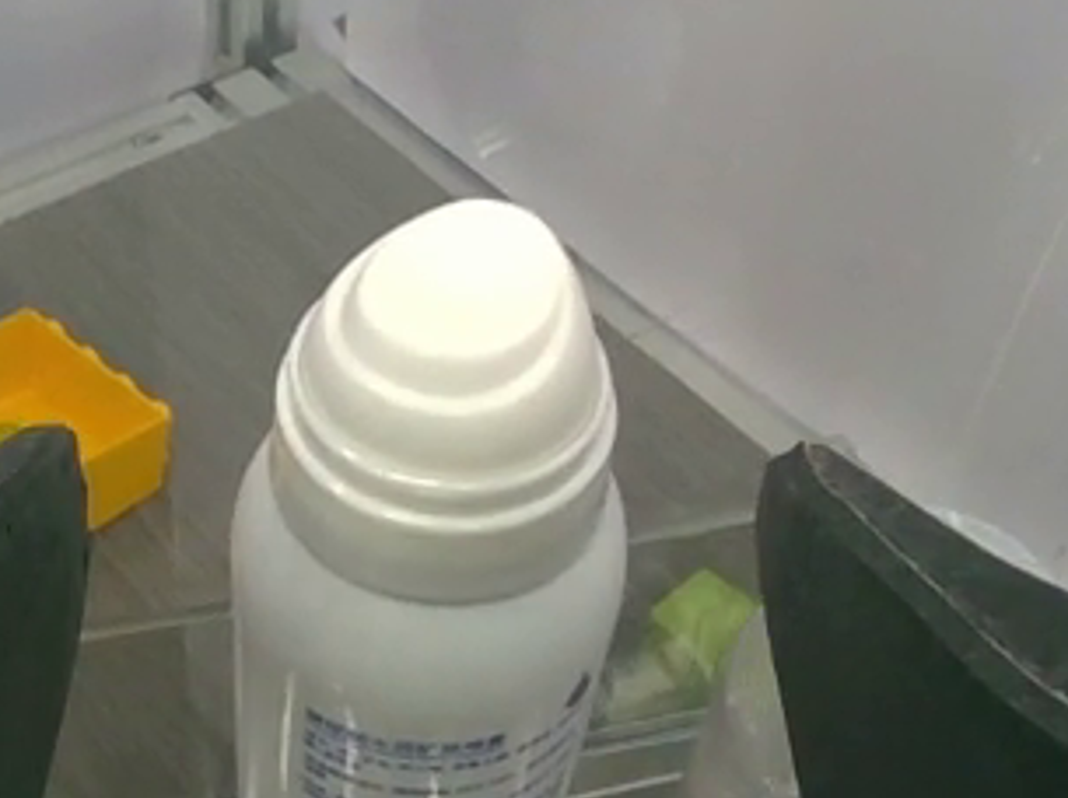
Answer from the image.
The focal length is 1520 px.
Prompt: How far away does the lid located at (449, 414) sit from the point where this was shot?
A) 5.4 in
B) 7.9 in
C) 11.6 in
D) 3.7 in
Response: A)

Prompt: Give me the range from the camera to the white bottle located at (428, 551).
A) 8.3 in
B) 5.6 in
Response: B)

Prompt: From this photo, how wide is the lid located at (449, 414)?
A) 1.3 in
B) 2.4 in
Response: A)

